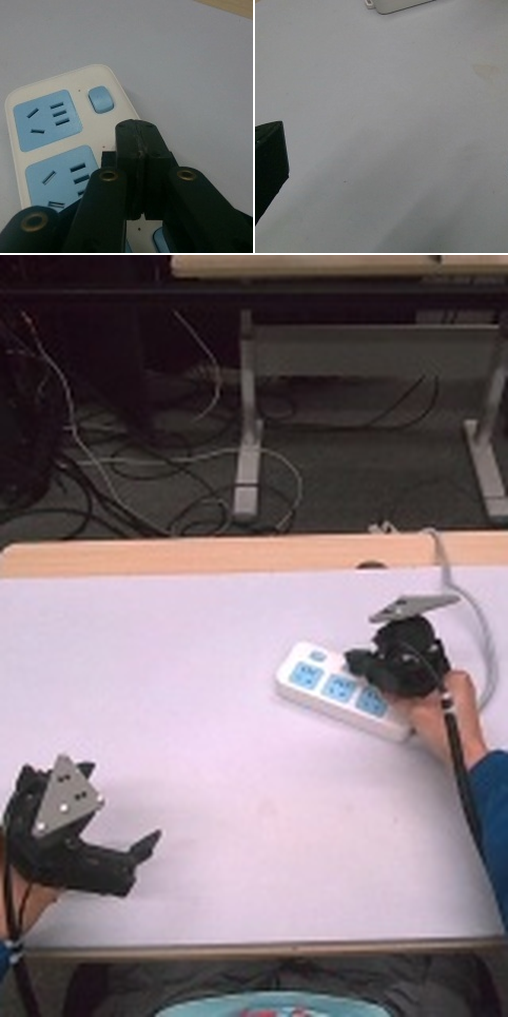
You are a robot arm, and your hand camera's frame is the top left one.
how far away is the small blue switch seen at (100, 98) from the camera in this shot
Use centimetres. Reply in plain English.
The range from the camera to the small blue switch seen at (100, 98) is 13.1 cm.
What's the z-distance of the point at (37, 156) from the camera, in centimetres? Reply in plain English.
From the lens, the point at (37, 156) is about 11.3 cm away.
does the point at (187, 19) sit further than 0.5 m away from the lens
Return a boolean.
false
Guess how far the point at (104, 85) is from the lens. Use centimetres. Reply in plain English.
From the lens, the point at (104, 85) is about 14.0 cm away.
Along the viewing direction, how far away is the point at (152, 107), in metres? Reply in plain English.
The distance between the lens and the point at (152, 107) is 0.165 m.
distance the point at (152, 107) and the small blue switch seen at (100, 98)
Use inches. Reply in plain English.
A string stretched from the point at (152, 107) to the small blue switch seen at (100, 98) would measure 1.9 in.
